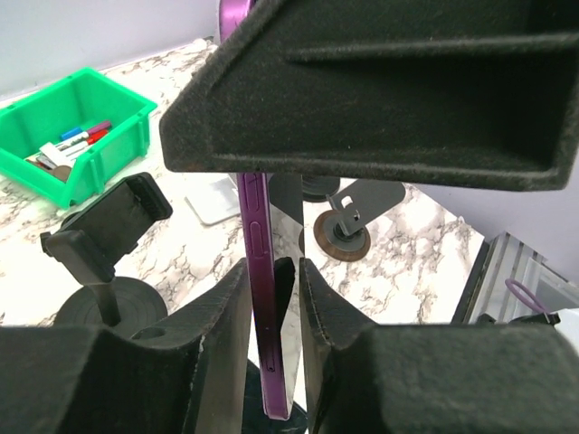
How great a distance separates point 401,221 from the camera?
616 mm

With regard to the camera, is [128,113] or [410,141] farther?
[128,113]

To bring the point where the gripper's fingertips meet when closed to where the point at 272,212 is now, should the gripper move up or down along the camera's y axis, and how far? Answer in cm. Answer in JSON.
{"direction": "up", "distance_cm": 2.1}

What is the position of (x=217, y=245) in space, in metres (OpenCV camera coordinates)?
(-0.102, 0.033, 0.483)

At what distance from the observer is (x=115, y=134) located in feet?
1.44

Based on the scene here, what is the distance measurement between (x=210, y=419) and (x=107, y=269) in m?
0.15

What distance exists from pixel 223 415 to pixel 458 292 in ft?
1.82

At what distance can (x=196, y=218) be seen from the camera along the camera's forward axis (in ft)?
1.63

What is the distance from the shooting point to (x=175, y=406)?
2.30 inches

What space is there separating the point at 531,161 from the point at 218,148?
0.201 feet

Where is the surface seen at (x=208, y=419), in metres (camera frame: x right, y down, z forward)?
(-0.017, 0.041, 0.073)

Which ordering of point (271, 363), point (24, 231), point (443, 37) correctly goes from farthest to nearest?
point (24, 231), point (271, 363), point (443, 37)

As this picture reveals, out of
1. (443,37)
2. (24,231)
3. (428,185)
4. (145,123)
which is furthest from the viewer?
(428,185)

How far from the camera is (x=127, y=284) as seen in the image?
1.323 ft

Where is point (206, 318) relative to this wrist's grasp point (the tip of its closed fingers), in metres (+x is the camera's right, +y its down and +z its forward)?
(-0.014, 0.004, -0.065)

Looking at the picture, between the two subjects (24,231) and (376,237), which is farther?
(376,237)

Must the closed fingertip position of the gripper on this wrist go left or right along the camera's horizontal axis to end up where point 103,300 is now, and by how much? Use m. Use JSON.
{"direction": "left", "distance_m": 0.171}

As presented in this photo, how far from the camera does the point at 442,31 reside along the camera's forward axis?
0.211ft

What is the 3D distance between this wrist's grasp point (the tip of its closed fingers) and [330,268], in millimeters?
375

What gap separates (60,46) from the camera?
548mm

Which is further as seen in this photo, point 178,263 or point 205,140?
point 178,263

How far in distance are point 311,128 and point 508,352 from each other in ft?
0.18

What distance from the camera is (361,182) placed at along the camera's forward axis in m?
0.50

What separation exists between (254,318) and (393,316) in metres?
0.43

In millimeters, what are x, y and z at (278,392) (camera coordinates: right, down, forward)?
(-5, 62, 128)

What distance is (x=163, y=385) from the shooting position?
51mm

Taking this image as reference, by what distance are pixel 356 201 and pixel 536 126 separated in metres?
0.44
